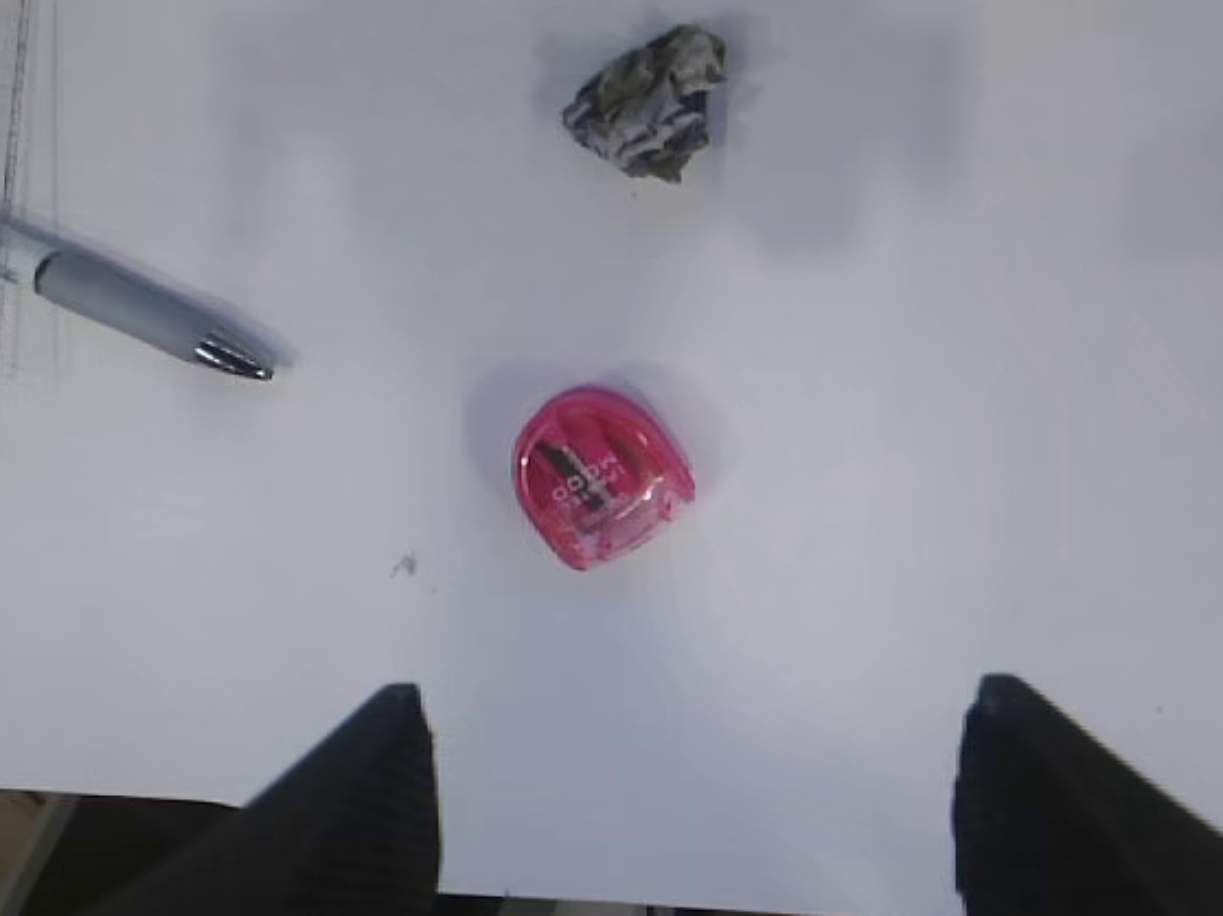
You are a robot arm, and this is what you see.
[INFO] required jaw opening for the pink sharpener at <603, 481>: 3.7 cm.
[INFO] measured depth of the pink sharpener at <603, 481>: 25.1 cm.
